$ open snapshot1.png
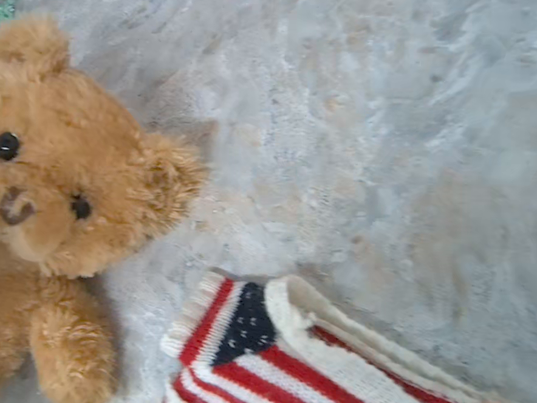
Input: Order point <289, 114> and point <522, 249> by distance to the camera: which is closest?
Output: Point <522, 249>.
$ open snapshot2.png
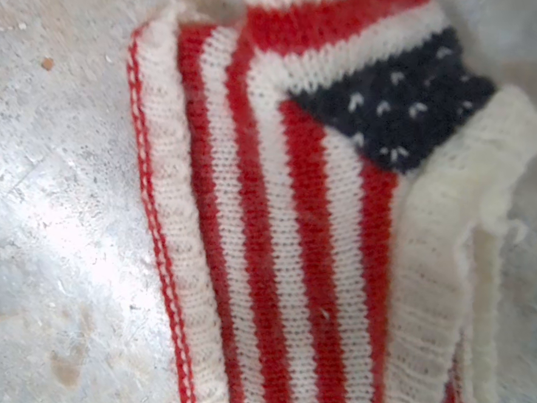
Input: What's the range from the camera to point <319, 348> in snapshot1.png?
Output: 7.9 inches.
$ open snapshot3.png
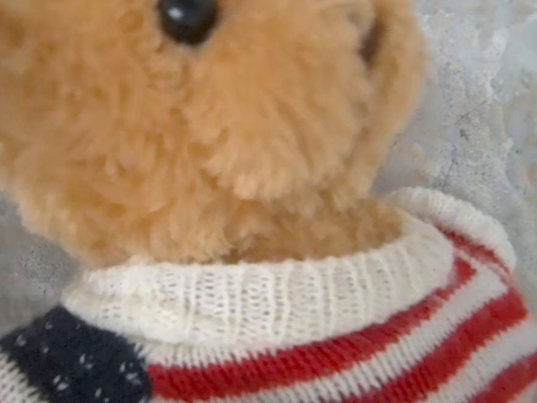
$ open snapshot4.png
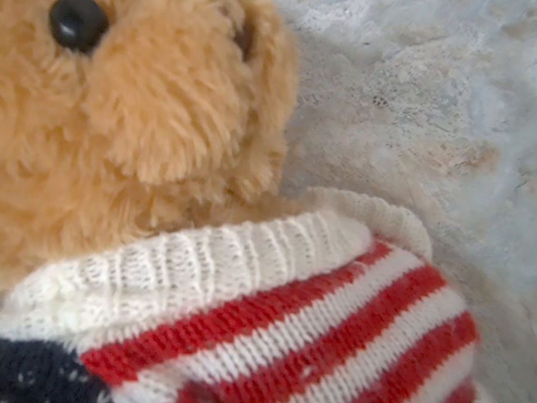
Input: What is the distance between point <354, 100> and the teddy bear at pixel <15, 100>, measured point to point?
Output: 5.9 inches.
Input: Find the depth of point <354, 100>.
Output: 7.8 inches.
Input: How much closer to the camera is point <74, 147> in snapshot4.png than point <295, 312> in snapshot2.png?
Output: 1.6 inches.
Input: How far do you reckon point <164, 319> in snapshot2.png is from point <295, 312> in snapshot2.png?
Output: 1.7 inches.
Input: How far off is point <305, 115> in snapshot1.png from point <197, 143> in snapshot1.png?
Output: 2.9 inches.
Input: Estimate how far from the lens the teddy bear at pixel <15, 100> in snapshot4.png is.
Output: 3.3 inches.
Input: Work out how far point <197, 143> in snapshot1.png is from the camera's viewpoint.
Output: 10.8 inches.
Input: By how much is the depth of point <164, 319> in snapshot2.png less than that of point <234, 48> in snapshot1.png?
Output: 6.2 inches.
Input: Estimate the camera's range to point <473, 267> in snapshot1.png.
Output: 8.5 inches.
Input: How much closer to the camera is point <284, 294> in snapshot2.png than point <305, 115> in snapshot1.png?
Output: 5.4 inches.
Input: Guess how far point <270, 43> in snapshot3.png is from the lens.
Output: 3.4 inches.
